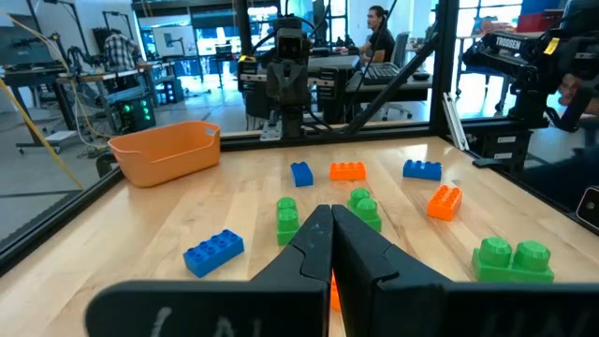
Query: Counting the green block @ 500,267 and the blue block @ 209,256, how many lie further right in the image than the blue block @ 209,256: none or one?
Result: one
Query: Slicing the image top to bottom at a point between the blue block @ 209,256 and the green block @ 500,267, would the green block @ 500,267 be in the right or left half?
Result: right
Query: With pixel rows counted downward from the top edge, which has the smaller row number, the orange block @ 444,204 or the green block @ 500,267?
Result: the orange block
